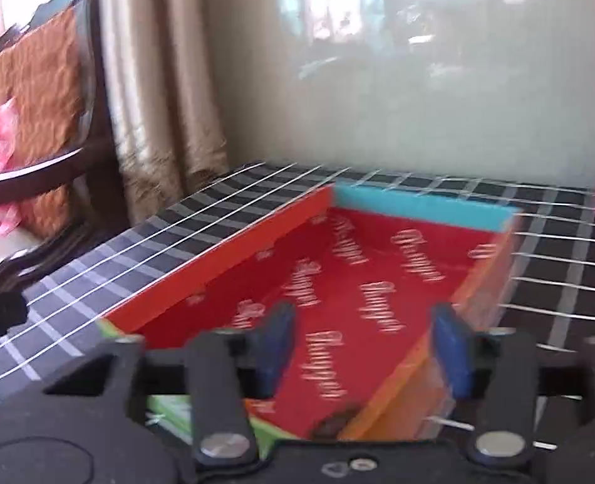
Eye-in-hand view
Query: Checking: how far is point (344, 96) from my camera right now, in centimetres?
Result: 62.5 cm.
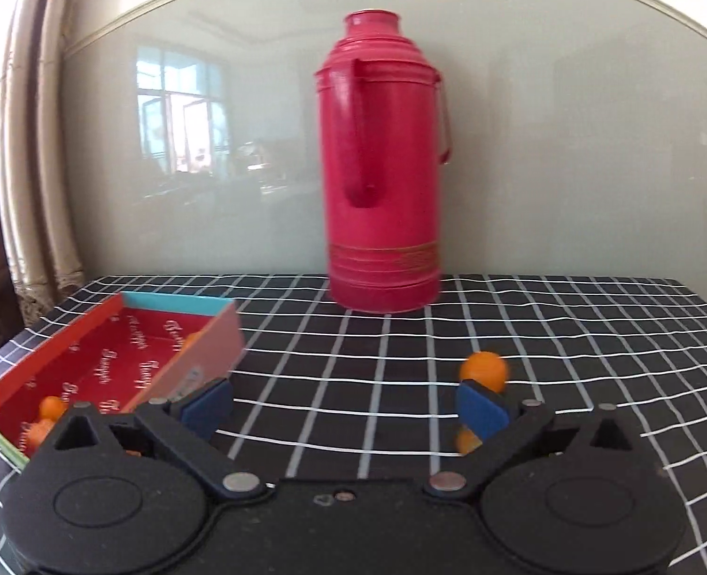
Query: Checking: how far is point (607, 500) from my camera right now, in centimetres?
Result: 4.1 cm.
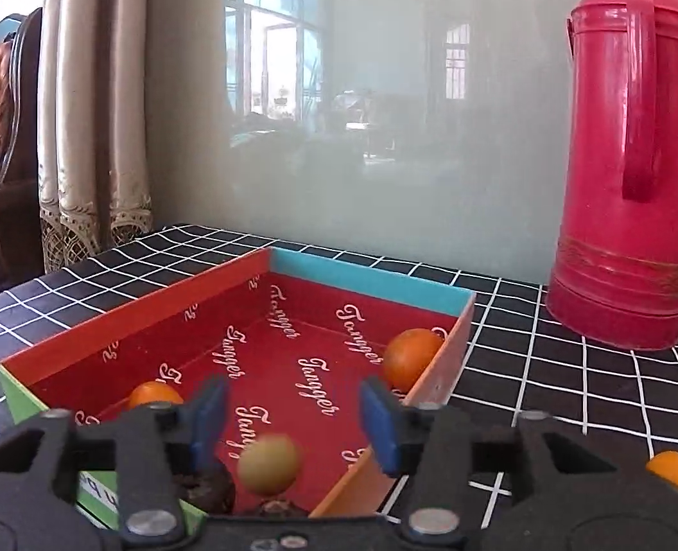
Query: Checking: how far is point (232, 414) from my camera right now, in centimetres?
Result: 26.1 cm.
